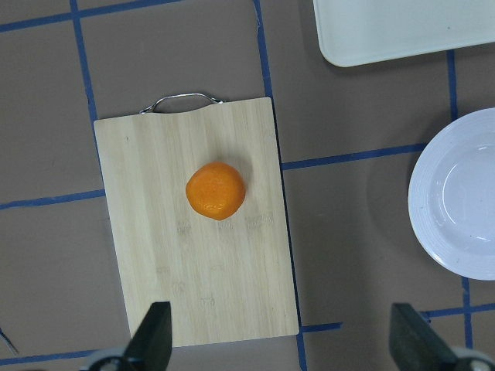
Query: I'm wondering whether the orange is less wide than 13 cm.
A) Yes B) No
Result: A) Yes
